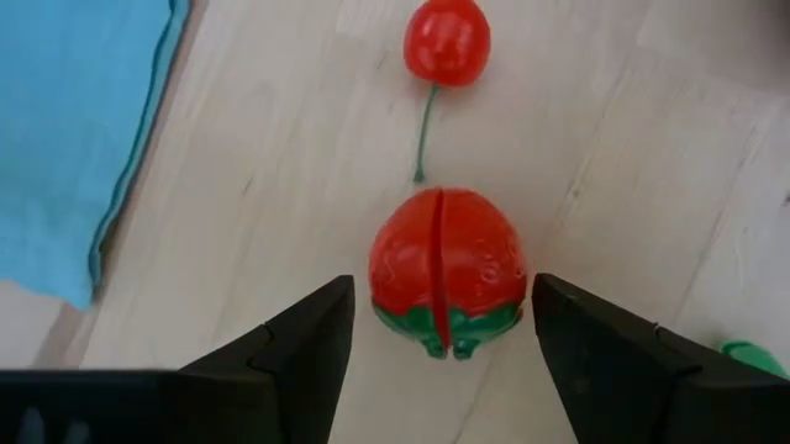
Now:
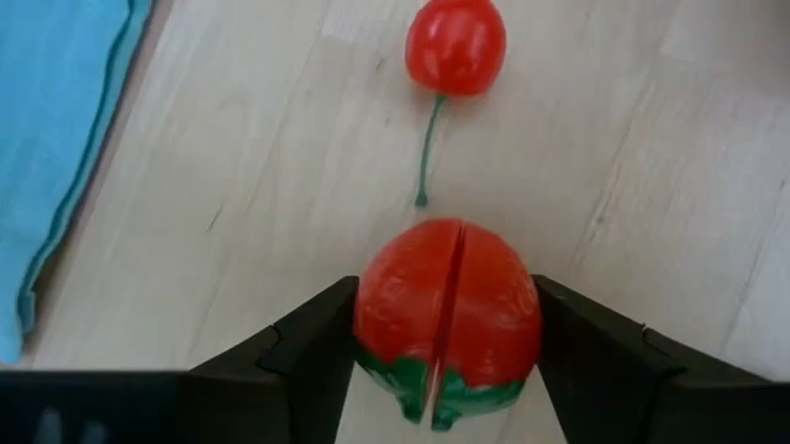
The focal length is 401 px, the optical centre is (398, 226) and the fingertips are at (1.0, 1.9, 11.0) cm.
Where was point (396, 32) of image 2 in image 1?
[398, 30]
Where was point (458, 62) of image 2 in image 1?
[448, 57]
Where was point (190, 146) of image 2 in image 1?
[223, 128]
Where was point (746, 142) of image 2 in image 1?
[709, 127]
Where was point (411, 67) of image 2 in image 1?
[409, 61]
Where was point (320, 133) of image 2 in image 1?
[333, 118]
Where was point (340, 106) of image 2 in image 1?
[350, 93]
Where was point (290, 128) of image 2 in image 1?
[307, 113]
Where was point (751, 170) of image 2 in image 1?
[712, 152]
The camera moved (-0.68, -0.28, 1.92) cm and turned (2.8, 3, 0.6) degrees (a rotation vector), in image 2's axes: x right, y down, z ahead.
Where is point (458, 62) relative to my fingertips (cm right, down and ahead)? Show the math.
Same point in image 1: (448, 57)
Lens distortion: small
Corrected for the turn = (448, 57) rotated by (-2.8, -3, -0.6) degrees = (424, 80)
Disparity in x = 424 - 458 = -34 px
Pixels from centre = 424 - 398 = 26 px
Depth = (focal length * move right - pixels from centre * move ahead) / disparity = (401 * (-0.68) - 26 * 1.92) / (-34) = (-272.68 - 49.92) / (-34) = -322.6 / (-34) = 9.5 cm
Right of the camera = (x - centre x) * depth / focal length = (458 - 398) * 9.5 / 401 = 1.4 cm
Down from the camera = (y - centre y) * depth / focal length = (62 - 226) * 9.5 / 401 = -3.9 cm
From the fingertips = (right, down, depth) - fingertips = (1.4, -3.9, 9.5) - (1.0, 1.9, 11.0) = (0.4, -5.8, -1.5) cm
Is that point where the fingertips would close? no
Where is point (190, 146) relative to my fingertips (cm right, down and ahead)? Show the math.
Same point in image 1: (223, 128)
Lens distortion: small
Corrected for the turn = (223, 128) rotated by (-2.8, -3, -0.6) degrees = (199, 148)
Disparity in x = 199 - 190 = 9 px, too small to triangulate
Depth ~ 12.0 cm
Right of the camera = (x - centre x) * depth / focal length = (190 - 398) * 12.0 / 401 = -6.2 cm
Down from the camera = (y - centre y) * depth / focal length = (146 - 226) * 12.0 / 401 = -2.4 cm
From the fingertips = (right, down, depth) - fingertips = (-6.2, -2.4, 12.0) - (1.0, 1.9, 11.0) = (-7.2, -4.3, 1.0) cm
Is that point where the fingertips would close? no
